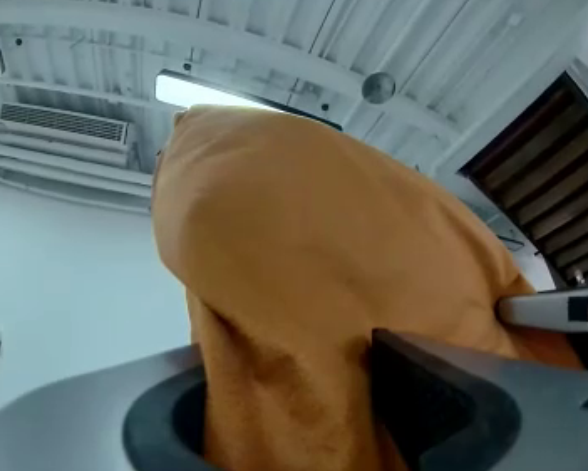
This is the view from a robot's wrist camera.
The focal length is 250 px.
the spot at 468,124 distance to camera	165 cm
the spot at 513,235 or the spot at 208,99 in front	The spot at 208,99
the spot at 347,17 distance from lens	117 cm
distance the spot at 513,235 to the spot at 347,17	404 cm
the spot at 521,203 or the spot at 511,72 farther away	The spot at 521,203
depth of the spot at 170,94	125 cm
